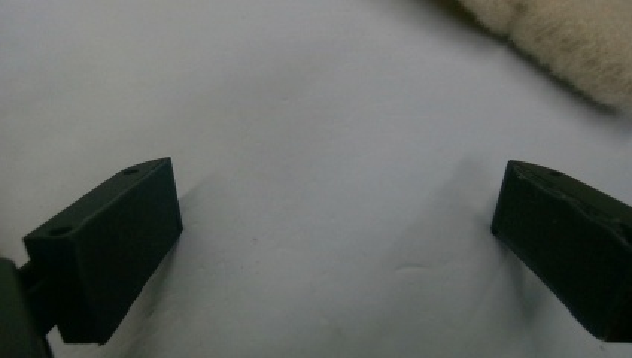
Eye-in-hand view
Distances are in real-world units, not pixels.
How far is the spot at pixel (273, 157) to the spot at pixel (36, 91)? 9 centimetres
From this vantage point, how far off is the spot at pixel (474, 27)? 13 centimetres
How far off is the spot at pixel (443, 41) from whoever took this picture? 13 centimetres
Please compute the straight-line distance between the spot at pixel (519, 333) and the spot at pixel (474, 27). 12 centimetres
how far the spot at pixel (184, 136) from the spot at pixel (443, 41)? 11 centimetres
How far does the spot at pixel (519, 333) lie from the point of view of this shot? 8 centimetres
